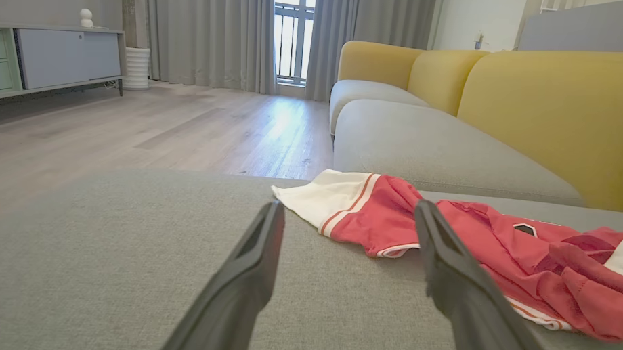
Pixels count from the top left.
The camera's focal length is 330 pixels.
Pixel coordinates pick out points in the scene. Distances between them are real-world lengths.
Measure the straight-line distance from point column 101, row 17 to point column 577, row 282.
~3.54 m
Distance from point column 611, row 70 to point column 279, row 72?
~3.44 m
How far off is point column 464, row 298 from point column 267, row 19?
~3.88 m
From where this photo was taken, how far away is point column 267, row 19?
~3.55 m
What depth would a depth sensor at the camera report for point column 279, row 72?
~3.86 m
i need the depth for point column 464, row 298
~0.07 m
Which one is more in the foreground, point column 611, row 70 or point column 101, row 17?
Point column 611, row 70
